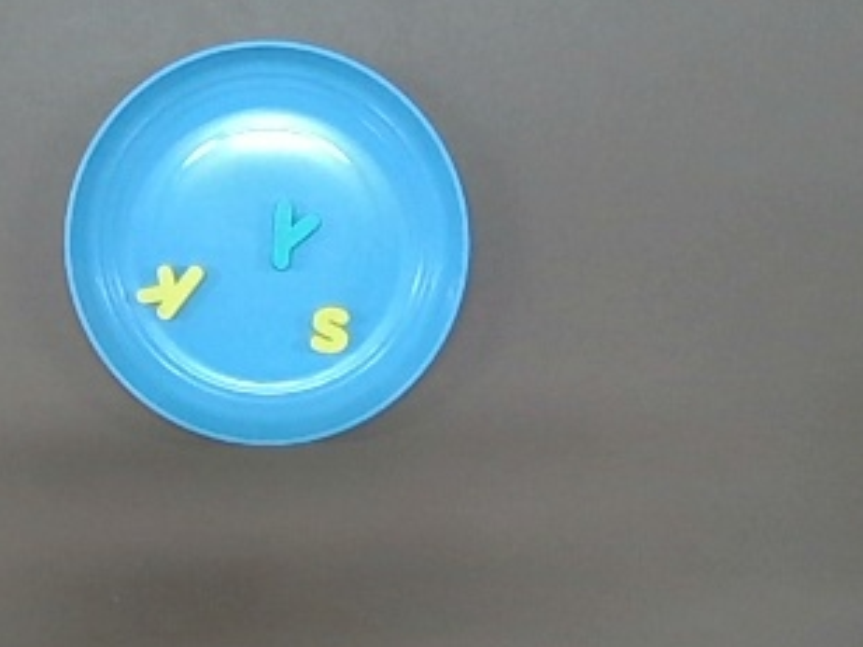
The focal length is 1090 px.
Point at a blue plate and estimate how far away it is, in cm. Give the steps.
Pixel: (270, 239)
Edge pixels: (65, 243), (466, 243)
Span in the image = 466 − 65 = 401 px
True span ≈ 19.7 cm
Distance = focal length × true span ÷ span in the image = 1090 × 19.7 ÷ 401 = 53.5 cm
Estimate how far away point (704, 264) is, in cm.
56.3
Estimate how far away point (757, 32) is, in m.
0.542
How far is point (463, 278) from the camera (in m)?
0.533
